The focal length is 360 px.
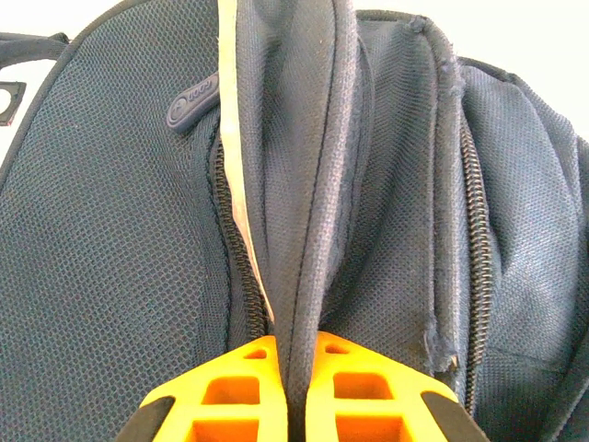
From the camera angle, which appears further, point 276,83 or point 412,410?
point 276,83

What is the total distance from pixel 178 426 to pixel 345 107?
65mm

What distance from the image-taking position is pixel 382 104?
0.331 feet

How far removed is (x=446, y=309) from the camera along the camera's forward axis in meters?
0.08

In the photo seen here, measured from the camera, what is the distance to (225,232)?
4.19 inches

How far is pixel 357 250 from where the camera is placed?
99mm

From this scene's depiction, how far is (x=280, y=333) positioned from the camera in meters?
0.07

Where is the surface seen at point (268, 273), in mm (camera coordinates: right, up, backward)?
(-5, -13, -84)

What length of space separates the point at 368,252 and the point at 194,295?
55 mm

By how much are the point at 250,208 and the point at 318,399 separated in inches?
1.80

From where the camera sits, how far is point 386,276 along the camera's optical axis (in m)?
0.09

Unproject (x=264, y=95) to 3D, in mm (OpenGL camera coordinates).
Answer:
(-7, 32, -94)

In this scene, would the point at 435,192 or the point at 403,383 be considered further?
the point at 435,192

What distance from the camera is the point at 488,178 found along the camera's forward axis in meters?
0.10

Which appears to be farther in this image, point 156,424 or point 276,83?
point 276,83

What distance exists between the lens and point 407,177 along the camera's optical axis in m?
0.09

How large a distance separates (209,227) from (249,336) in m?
0.04

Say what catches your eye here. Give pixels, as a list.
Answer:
- zip (241, 250)
